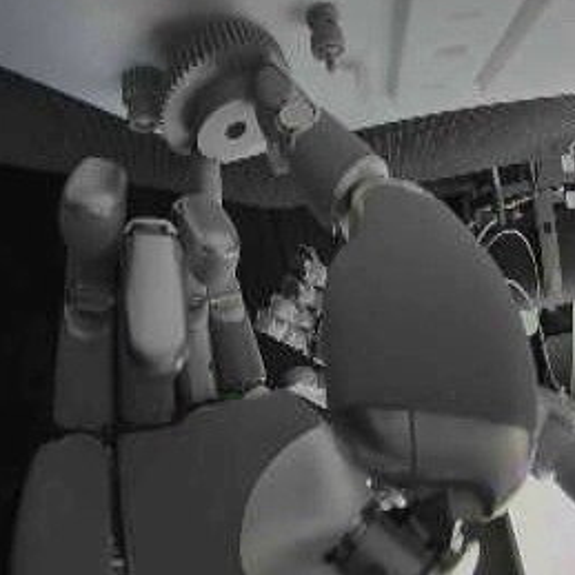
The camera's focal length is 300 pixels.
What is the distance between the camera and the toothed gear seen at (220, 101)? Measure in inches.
approximately 4.2 inches
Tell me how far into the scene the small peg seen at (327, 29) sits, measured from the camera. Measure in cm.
approximately 9.5 centimeters
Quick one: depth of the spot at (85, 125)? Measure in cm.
approximately 15.5 centimeters
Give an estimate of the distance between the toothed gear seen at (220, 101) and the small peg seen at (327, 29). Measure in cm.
approximately 4.8 centimeters
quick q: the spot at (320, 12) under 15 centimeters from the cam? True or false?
true
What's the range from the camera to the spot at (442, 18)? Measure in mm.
approximately 95 millimeters
